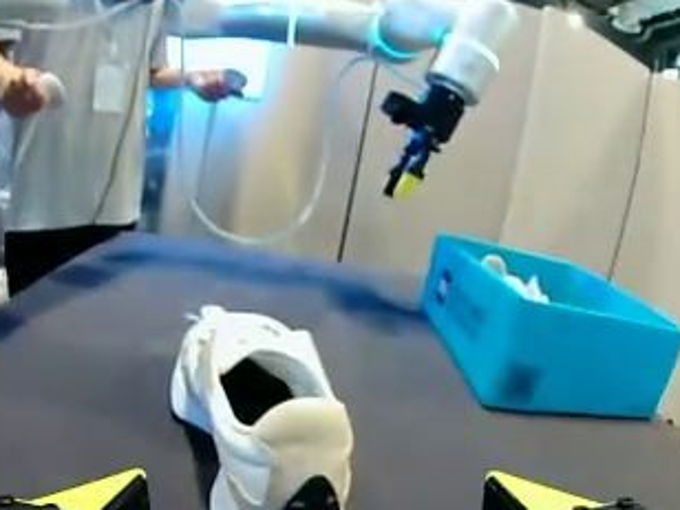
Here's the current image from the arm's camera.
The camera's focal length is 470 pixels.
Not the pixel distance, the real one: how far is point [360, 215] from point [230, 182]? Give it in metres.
0.63 metres.
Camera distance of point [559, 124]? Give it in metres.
1.83 metres.
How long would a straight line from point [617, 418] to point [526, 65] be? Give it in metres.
1.69 metres.
